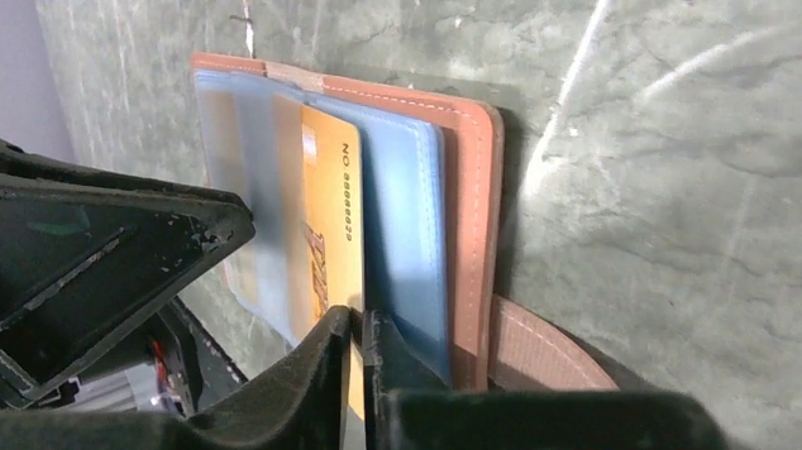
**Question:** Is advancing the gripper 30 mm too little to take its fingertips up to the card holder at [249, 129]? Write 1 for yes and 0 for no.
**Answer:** 1

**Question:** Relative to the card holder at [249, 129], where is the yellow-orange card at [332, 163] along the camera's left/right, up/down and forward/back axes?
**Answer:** right 31 mm / down 18 mm / back 42 mm

